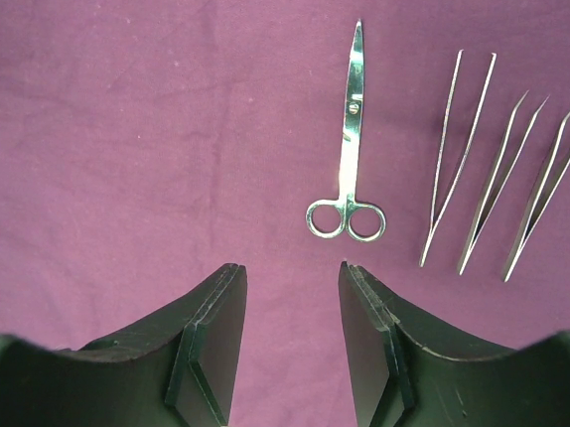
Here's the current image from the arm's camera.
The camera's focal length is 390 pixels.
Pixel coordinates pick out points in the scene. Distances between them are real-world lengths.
* **pixel <168, 229> ↔ pixel <103, 198> distance:** 55 mm
* **pixel <191, 222> distance to camera:** 291 mm
* **3D dist pixel <85, 164> to pixel <146, 250>:** 79 mm
* **Euclidean distance pixel <391, 355> to pixel <278, 192>:** 195 mm
* **pixel <103, 198> depth (from camera):** 299 mm
* **viewer distance to pixel <168, 229>:** 298 mm
* **depth at pixel <146, 250>:** 312 mm
